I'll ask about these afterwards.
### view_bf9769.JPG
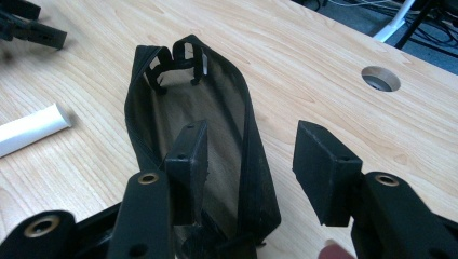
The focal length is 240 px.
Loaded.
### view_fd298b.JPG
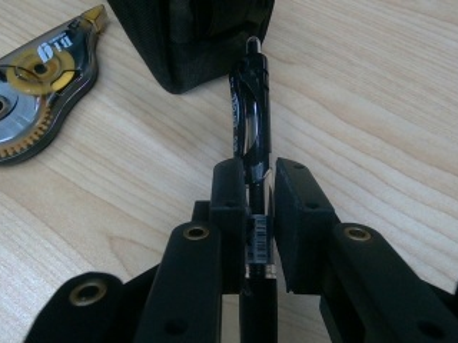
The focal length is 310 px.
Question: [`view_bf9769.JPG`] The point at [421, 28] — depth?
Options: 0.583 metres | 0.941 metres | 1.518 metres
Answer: 1.518 metres

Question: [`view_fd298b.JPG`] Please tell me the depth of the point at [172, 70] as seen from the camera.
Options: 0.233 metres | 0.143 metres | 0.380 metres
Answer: 0.143 metres

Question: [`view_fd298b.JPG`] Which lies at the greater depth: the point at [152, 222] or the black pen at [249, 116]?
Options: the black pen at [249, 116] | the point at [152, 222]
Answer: the point at [152, 222]

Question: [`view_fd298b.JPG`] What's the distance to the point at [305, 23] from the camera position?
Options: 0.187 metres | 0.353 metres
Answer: 0.187 metres

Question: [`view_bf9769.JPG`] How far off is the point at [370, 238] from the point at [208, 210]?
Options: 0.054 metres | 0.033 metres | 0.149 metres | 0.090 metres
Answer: 0.149 metres

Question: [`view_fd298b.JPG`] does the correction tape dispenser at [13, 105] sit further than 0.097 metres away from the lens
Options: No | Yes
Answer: Yes

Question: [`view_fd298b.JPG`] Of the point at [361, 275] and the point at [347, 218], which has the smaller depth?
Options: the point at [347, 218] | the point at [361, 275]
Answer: the point at [361, 275]

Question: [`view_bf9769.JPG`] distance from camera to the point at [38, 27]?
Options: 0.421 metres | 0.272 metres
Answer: 0.272 metres

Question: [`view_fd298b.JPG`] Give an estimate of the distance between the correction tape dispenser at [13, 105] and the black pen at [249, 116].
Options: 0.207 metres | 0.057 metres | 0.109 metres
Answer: 0.109 metres

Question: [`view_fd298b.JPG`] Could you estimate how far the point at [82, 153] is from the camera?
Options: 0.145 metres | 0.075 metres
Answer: 0.145 metres

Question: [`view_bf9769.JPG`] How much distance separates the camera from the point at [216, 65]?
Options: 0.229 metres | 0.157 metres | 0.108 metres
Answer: 0.229 metres

